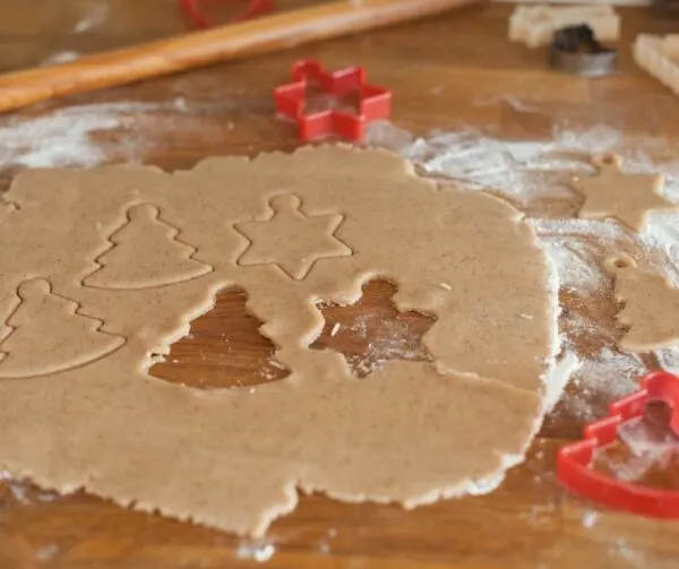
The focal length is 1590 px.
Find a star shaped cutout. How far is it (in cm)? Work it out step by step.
Position in the image: (291, 238)
Endpoints: (239, 232), (347, 247)
Apparent size = √((347 − 239)² + (247 − 232)²) = 109 px
Actual size ≈ 5.5 cm
Distance = focal length × actual size / apparent size = 1590 × 5.5 / 109 = 80.2 cm
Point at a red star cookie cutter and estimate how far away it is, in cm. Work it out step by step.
Position in the image: (336, 87)
Endpoints: (274, 95), (390, 108)
Apparent size = √((390 − 274)² + (108 − 95)²) = 117 px
Actual size ≈ 6.6 cm
Distance = focal length × actual size / apparent size = 1590 × 6.6 / 117 = 89.7 cm
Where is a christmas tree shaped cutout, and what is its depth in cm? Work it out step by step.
Position in the image: (145, 255)
Endpoints: (84, 279), (194, 248)
Apparent size = √((194 − 84)² + (279 − 248)²) = 114 px
Actual size ≈ 5.6 cm
Distance = focal length × actual size / apparent size = 1590 × 5.6 / 114 = 78.1 cm
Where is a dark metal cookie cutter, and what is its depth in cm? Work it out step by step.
Position in the image: (581, 52)
Endpoints: (552, 42), (615, 66)
Apparent size = √((615 − 552)² + (66 − 42)²) = 67 px
Actual size ≈ 4.0 cm
Distance = focal length × actual size / apparent size = 1590 × 4.0 / 67 = 94.9 cm
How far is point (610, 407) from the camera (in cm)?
70.0
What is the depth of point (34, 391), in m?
0.716
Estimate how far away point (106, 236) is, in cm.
80.1
